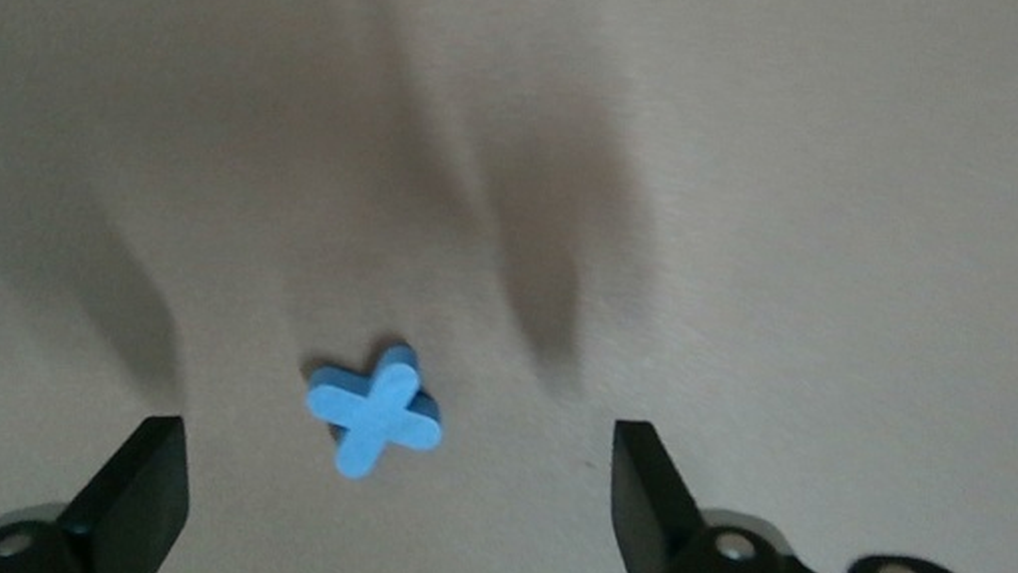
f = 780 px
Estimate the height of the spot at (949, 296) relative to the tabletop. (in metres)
0.000 metres

